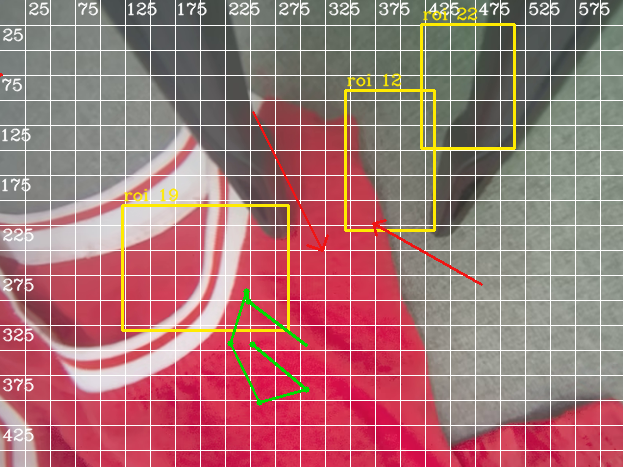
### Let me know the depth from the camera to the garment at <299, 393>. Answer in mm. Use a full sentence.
From where the picture was taken, the garment at <299, 393> is about 121 millimeters away.

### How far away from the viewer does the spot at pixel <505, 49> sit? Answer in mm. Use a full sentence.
In camera coordinates, the spot at pixel <505, 49> has a depth of 60 millimeters.

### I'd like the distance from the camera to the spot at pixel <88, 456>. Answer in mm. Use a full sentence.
The z-distance from the camera to the spot at pixel <88, 456> is 168 millimeters.

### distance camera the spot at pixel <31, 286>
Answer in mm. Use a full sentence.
Looking through the camera, the spot at pixel <31, 286> is about 160 millimeters away.

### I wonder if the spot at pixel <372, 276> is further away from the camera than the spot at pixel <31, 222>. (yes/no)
no

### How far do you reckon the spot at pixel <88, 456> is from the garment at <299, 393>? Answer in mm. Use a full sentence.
Going straight from the spot at pixel <88, 456> to the garment at <299, 393> covers 122 millimeters.

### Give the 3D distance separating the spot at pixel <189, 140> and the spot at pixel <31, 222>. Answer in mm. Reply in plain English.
Straight-line distance, the spot at pixel <189, 140> to the spot at pixel <31, 222>: 89 millimeters.

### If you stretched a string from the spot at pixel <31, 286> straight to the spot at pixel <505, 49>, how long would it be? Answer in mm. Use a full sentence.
Going straight from the spot at pixel <31, 286> to the spot at pixel <505, 49> covers 191 millimeters.

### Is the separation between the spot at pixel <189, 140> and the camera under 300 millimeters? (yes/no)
yes

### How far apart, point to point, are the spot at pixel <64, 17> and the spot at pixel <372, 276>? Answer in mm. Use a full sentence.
The estimated distance from the spot at pixel <372, 276> to the spot at pixel <64, 17> is 155 millimeters.

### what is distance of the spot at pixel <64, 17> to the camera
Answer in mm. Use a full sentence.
Measured from the camera, the spot at pixel <64, 17> is 147 millimeters away.

